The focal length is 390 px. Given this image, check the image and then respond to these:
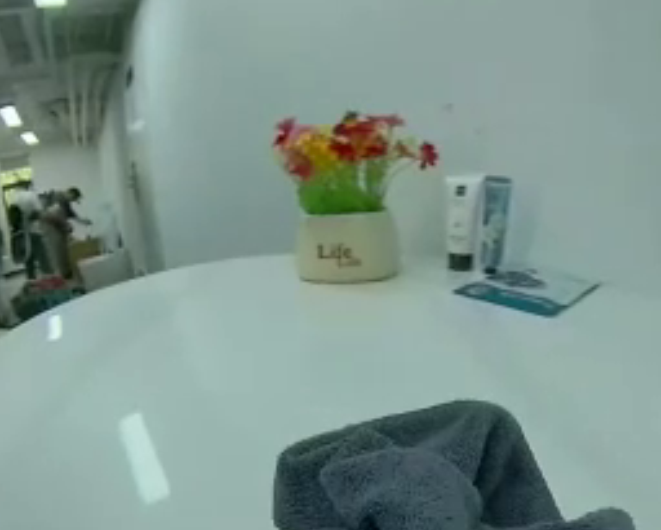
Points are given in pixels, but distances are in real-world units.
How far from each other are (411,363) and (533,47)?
415mm

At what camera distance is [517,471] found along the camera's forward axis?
106 millimetres

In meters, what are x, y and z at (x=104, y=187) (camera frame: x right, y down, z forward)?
(-2.593, -0.936, 4.442)

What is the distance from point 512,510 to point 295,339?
9.13 inches

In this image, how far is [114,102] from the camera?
3.777m

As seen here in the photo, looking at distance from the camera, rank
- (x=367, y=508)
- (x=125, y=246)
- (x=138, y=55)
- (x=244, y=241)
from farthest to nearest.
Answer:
(x=125, y=246) → (x=138, y=55) → (x=244, y=241) → (x=367, y=508)

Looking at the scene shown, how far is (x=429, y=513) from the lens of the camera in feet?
0.273

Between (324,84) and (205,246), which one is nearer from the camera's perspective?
(324,84)

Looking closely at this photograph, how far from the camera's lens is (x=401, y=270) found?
0.492 m

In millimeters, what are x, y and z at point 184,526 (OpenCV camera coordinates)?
(-66, 104, 141)

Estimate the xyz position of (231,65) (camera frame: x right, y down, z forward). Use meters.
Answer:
(-0.320, -0.614, 1.207)

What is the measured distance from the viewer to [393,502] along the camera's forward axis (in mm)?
87

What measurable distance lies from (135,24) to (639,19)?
3290 millimetres

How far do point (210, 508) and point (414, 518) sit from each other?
0.352ft

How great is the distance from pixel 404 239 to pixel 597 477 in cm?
52.1

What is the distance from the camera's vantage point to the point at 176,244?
2.177m

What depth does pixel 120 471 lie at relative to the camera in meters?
0.179

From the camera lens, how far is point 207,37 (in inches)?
53.65

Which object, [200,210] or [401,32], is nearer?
[401,32]

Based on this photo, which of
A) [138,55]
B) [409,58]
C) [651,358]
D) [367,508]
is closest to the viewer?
[367,508]

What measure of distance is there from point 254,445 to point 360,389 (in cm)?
7.3

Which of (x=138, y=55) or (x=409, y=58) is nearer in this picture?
(x=409, y=58)

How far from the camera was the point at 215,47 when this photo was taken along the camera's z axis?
4.294 ft
